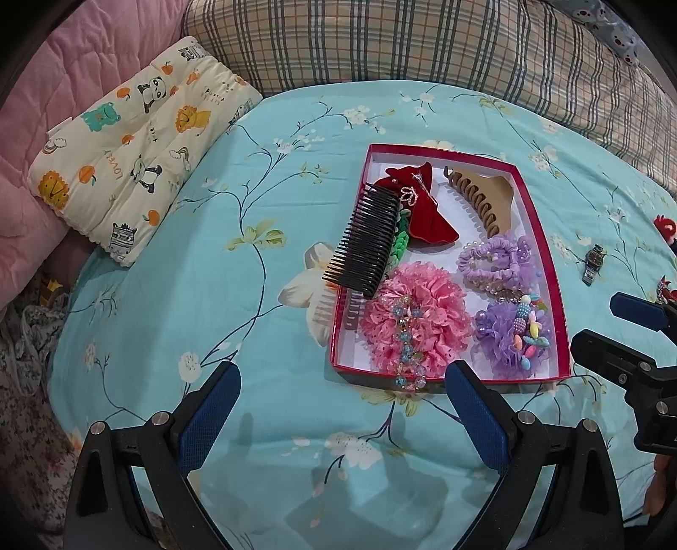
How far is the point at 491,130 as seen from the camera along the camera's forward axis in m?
0.323

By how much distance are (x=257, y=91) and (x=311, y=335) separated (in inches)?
21.21

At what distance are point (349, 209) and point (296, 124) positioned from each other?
0.740ft

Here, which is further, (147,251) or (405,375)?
(147,251)

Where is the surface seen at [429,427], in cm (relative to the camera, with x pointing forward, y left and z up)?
(17.5, -6.8, -10.8)

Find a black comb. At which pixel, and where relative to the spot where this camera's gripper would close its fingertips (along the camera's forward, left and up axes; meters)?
[367,242], offset (0.109, -0.024, 0.078)

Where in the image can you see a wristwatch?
[591, 264]

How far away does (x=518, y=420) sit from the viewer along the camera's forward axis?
0.063m

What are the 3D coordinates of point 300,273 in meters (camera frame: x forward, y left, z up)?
(0.266, 0.042, 0.015)

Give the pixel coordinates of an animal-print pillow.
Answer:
[134, 143]

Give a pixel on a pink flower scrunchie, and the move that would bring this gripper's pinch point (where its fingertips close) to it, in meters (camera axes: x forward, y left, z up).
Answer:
[418,314], offset (0.073, -0.062, 0.014)

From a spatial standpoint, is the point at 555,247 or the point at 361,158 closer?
the point at 555,247

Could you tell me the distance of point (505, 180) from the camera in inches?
9.86

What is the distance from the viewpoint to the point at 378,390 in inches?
7.74

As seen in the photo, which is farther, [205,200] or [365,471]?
[205,200]

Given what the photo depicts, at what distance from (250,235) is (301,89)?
1.241ft

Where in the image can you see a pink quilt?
(54,62)

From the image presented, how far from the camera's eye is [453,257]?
26.0 centimetres

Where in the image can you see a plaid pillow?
[422,38]

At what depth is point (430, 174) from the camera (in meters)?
0.294

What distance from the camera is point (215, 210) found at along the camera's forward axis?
1.065 ft

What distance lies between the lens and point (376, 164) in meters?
0.339

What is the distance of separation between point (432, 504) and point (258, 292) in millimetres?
254
